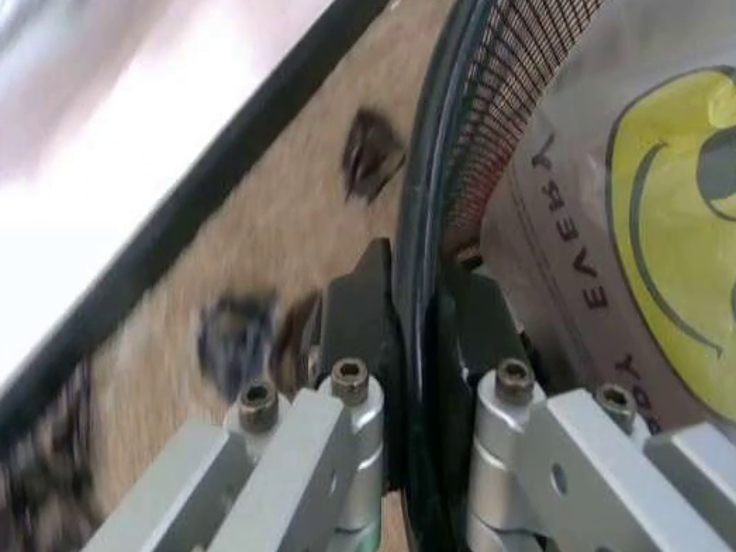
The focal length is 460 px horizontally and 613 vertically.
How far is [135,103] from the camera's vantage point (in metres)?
0.256

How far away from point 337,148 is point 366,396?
311 mm

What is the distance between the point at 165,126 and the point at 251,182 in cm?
10.0

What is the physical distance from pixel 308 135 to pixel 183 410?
0.193 m

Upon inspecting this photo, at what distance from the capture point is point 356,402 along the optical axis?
88mm

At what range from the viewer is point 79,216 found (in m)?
0.266

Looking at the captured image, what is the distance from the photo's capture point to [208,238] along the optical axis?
0.370m

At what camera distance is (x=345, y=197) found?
376 mm

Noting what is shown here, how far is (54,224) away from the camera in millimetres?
255

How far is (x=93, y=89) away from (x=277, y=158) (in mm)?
170

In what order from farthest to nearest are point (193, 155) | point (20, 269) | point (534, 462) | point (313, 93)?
point (313, 93)
point (193, 155)
point (20, 269)
point (534, 462)

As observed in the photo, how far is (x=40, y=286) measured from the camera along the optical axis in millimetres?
271

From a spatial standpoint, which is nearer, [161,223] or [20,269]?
[20,269]

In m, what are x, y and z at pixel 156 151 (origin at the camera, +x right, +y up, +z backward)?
(-0.135, 0.060, -0.290)

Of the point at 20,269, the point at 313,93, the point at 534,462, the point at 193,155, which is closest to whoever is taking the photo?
the point at 534,462

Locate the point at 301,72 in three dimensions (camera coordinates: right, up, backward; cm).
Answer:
(-5.3, 12.3, -36.6)

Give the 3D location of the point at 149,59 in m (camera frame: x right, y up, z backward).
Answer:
(-0.120, 0.089, -0.248)

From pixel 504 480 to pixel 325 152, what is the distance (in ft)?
1.048

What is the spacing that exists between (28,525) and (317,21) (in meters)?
0.347

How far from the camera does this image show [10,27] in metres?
0.138

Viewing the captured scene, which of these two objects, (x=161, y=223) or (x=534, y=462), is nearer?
(x=534, y=462)

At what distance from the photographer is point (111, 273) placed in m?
0.317

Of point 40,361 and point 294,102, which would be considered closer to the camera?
point 40,361
